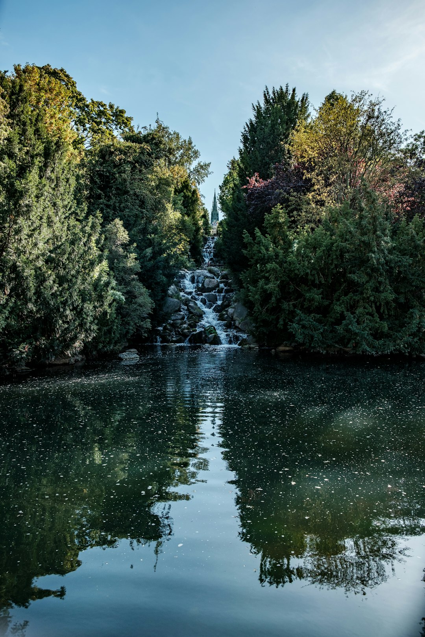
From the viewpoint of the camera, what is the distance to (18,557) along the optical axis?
456cm

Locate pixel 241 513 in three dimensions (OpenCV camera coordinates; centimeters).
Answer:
(38, 258, 554)

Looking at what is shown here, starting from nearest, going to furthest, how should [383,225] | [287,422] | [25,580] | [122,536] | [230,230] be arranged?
[25,580] → [122,536] → [287,422] → [383,225] → [230,230]

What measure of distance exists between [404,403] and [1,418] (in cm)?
1041

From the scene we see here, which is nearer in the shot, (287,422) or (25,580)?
(25,580)

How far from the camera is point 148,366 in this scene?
60.7ft

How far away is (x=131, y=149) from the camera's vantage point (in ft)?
90.7

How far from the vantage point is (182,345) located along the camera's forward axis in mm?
26578

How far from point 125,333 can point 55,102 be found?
1766cm

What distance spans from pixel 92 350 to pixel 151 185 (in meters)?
13.8

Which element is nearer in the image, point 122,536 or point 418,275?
point 122,536

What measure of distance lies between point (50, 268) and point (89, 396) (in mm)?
6536

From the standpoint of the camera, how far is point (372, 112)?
2389 centimetres

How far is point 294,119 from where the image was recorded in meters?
35.7

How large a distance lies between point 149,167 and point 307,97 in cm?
1913

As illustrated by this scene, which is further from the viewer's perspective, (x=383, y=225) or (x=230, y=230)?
(x=230, y=230)

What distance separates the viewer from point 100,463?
7.40 metres

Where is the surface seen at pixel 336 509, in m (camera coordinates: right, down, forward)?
(1.67, 2.57, 5.64)

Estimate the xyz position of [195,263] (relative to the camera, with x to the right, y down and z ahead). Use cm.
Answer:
(-173, -560, 4250)

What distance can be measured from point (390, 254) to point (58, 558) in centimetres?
2031

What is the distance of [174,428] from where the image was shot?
9.41 m

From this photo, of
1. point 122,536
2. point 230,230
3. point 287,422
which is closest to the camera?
point 122,536

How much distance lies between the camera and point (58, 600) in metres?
3.90
